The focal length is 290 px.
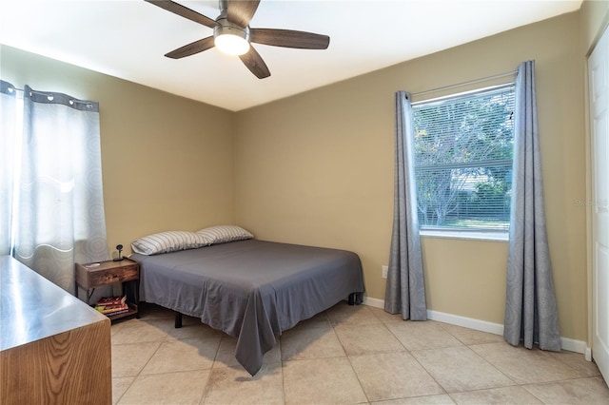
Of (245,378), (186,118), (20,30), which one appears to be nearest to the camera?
(245,378)

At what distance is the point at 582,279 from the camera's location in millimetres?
2010

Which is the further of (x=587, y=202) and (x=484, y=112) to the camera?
(x=484, y=112)

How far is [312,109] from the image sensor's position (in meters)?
3.36

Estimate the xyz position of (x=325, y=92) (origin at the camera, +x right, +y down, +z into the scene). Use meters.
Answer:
(0.24, -1.24, 3.25)

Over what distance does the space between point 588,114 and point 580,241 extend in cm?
86

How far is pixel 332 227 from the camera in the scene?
3.23 m

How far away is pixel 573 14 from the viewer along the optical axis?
2.04 meters

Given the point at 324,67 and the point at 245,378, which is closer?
the point at 245,378

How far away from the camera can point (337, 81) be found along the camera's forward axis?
124 inches

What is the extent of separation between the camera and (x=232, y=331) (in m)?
1.94

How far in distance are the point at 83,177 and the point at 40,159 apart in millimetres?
324

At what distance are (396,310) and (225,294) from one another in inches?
63.9

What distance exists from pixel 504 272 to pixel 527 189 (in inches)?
26.7

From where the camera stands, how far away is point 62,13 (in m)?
1.96

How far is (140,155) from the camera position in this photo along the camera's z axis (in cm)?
314

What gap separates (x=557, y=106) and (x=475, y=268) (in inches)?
53.0

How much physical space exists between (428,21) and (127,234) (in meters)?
3.35

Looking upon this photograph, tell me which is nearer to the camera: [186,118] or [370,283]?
[370,283]

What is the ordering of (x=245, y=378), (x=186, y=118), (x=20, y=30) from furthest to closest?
(x=186, y=118)
(x=20, y=30)
(x=245, y=378)

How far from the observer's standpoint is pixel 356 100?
3029mm

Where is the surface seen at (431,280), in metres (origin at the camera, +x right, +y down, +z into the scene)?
(1.15, 0.71, 2.60)

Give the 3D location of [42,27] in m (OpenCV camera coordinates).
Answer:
(-1.91, -1.28, 2.11)
